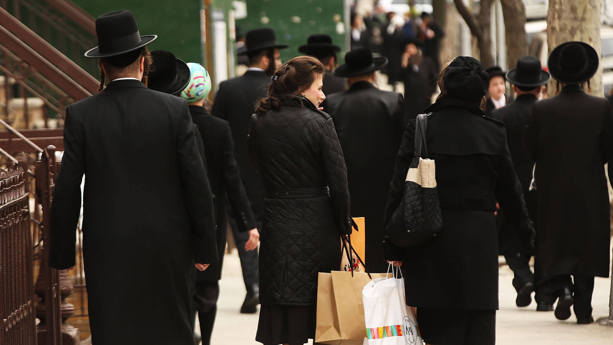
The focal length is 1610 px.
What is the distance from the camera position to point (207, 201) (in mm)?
8016

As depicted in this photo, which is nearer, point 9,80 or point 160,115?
point 160,115

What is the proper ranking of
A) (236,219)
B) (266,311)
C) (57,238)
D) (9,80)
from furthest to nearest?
(9,80) → (236,219) → (266,311) → (57,238)

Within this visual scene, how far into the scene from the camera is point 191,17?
25469 mm

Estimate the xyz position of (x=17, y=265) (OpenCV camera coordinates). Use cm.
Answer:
(-160, 51, 891)

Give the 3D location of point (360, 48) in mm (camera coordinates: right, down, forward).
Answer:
(480, -1107, 14469)

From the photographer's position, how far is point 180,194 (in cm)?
805

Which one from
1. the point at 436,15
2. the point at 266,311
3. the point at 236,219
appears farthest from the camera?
the point at 436,15

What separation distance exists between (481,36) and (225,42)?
34.6 ft

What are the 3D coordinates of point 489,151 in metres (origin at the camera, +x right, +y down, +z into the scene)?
(1.00, -0.11, 8.81)

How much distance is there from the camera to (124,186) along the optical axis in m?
7.86

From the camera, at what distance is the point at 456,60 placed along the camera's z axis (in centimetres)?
895

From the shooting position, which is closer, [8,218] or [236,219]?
[8,218]

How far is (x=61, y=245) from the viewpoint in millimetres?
7852

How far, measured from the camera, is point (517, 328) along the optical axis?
1350 cm

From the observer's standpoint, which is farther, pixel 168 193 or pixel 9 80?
pixel 9 80

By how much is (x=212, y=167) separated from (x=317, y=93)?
2.03m

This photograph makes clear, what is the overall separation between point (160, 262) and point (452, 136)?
188 centimetres

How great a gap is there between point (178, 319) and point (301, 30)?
25482 millimetres

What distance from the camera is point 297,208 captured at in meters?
9.67

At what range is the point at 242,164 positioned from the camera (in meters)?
15.7

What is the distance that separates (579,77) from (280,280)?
4658 mm

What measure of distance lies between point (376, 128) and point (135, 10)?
477 inches
